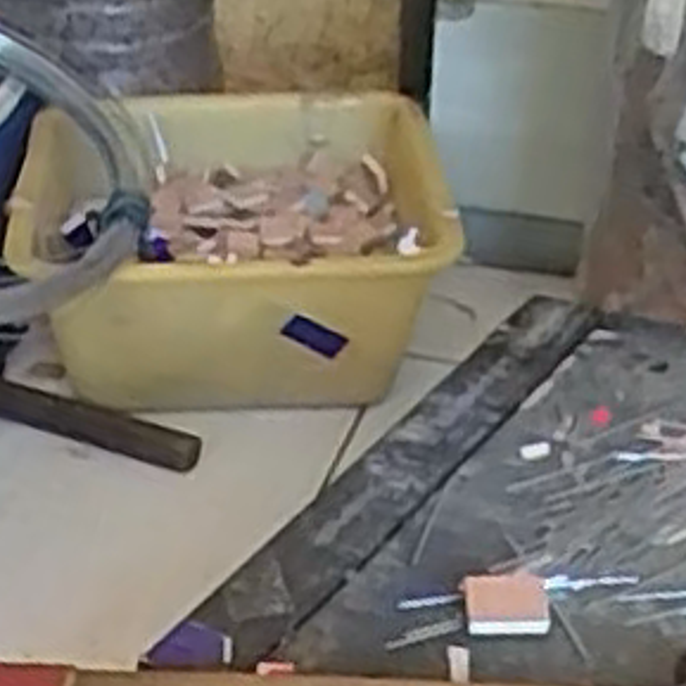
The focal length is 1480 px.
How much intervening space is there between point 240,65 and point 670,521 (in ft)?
2.864

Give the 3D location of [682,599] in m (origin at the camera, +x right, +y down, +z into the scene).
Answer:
(0.105, 0.080, 0.473)

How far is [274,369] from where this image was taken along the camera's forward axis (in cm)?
89.8

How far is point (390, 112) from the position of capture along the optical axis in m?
1.038

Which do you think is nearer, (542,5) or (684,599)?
(684,599)

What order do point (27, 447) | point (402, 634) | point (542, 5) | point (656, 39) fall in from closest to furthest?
1. point (402, 634)
2. point (656, 39)
3. point (27, 447)
4. point (542, 5)

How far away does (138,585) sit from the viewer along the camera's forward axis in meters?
0.812

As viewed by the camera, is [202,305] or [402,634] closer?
[402,634]

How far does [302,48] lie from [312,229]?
38.0 cm

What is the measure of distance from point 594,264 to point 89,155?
328mm

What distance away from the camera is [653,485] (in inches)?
20.46

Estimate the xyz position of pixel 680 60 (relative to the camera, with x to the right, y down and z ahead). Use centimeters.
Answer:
(17.2, -14.5, 79.8)

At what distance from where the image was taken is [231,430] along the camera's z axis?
90.5 cm

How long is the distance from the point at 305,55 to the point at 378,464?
2.619 ft

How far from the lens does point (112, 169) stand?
95.7cm

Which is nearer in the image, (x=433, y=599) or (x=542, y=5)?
(x=433, y=599)

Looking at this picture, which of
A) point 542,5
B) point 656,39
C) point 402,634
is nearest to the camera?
point 402,634

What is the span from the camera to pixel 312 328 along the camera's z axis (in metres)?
0.876

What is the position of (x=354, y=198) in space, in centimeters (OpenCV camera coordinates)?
(0.7, -9.5, 99.2)

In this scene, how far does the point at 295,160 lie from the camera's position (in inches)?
40.58

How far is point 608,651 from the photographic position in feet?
1.487

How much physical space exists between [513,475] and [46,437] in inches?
17.12

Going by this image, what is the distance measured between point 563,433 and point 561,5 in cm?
49.5
